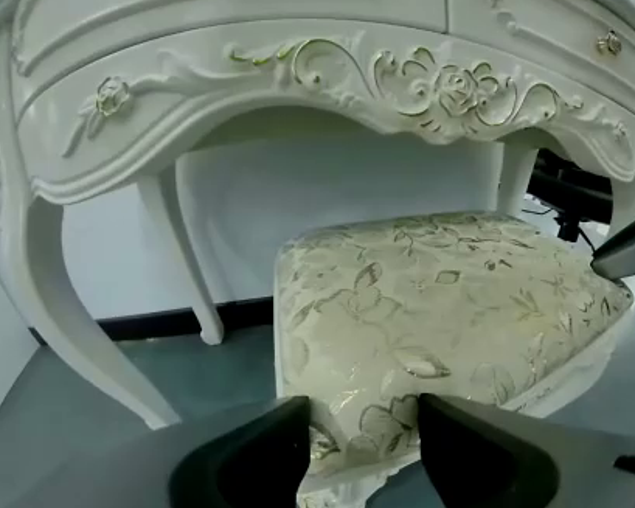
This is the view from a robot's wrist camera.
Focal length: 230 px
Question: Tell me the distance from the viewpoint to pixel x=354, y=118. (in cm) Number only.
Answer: 17.7

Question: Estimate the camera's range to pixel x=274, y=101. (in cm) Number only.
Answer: 16.3

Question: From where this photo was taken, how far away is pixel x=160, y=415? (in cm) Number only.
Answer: 33.6

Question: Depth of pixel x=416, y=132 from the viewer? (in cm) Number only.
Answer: 17.6

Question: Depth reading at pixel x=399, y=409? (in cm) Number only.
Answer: 8.3

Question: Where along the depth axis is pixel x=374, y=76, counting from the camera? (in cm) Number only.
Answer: 15.0

